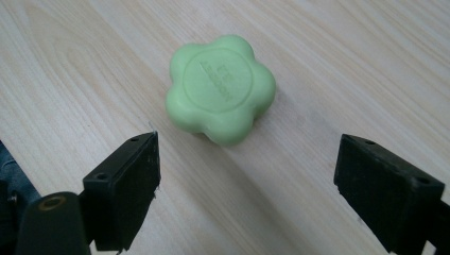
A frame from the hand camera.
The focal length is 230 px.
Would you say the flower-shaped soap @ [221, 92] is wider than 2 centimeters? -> yes
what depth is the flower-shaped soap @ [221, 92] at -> 12.6 centimeters
